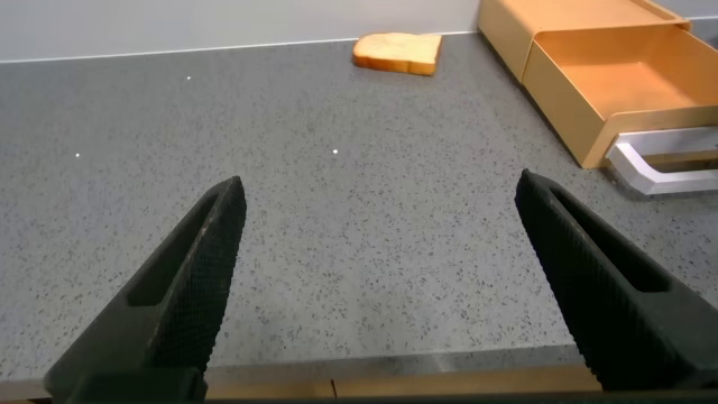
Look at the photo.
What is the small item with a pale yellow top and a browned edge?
A slice of bread
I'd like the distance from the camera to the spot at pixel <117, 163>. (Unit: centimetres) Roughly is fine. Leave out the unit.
42
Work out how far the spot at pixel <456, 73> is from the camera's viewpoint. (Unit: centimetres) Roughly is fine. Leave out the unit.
54
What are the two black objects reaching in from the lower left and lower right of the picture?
They are the fingers of the gripper.
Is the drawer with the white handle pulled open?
Yes, the drawer is pulled open.
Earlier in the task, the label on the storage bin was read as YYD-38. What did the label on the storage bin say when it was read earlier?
The storage bin's label said YYD-38.
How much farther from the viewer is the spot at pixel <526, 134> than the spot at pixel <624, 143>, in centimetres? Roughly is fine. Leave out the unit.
7
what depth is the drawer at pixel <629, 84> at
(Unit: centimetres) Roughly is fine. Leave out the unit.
48
